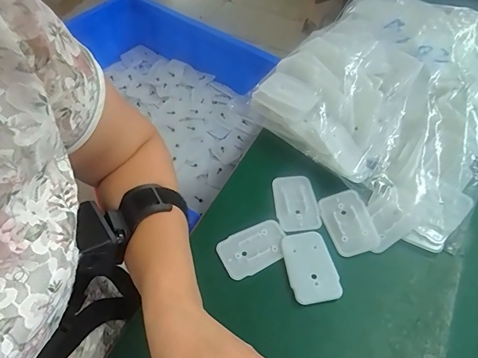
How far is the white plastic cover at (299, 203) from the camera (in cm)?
38.9
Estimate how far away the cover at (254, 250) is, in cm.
36.0
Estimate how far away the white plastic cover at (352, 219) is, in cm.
36.6
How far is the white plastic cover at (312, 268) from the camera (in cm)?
34.1
